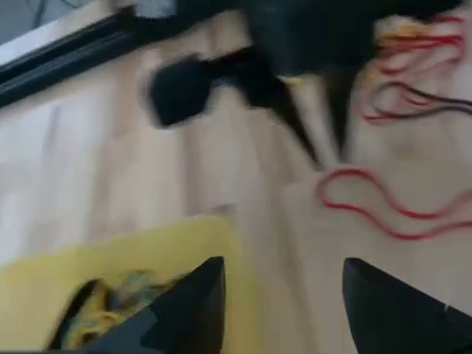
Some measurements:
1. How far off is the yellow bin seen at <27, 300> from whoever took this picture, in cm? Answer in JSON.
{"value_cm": 28.6}
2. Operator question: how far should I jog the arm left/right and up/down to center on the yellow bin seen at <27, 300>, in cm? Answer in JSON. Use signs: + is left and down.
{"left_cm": 18.1, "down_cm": 10.9}
